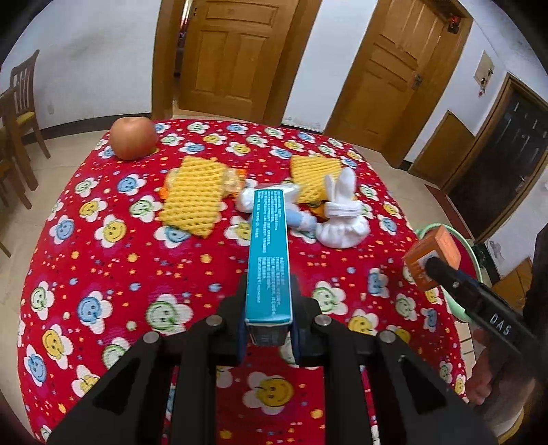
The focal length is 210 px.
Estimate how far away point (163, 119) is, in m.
1.29
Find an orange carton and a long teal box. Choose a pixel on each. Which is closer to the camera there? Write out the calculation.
Orange carton: pixel (438, 243), depth ≈ 14.6 cm
Long teal box: pixel (269, 311), depth ≈ 8.1 cm
Depths: 8.1 < 14.6
Closer: long teal box
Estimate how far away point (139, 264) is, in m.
0.17
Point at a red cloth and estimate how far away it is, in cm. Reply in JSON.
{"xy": [107, 272], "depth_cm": 14.9}
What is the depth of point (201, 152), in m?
0.29
